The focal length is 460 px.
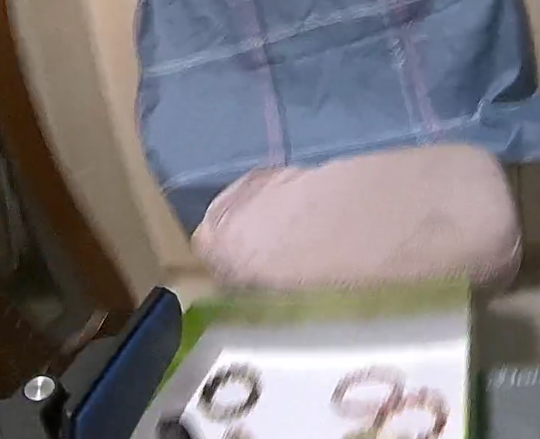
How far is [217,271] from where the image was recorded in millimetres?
532

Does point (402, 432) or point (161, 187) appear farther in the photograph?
point (161, 187)

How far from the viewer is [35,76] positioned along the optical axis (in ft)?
3.71

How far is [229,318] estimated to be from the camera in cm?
45.2

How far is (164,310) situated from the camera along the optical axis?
4.29 inches

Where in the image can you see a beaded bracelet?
(227, 389)

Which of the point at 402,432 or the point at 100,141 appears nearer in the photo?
the point at 402,432

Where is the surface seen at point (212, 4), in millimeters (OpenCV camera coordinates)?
(-159, -510, 1022)

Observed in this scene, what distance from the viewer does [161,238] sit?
150.8 centimetres

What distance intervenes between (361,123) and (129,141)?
0.77 m

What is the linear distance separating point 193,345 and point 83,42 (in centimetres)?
116.7

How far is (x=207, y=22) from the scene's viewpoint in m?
1.04

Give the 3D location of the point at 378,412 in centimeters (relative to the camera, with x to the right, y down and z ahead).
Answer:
(7.8, 15.6, 33.5)

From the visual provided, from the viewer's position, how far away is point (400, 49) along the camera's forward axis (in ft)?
3.02

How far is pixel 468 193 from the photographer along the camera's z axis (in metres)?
0.49

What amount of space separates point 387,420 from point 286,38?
0.88 metres

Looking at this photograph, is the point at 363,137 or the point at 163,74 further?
the point at 163,74

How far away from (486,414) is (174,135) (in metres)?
0.93
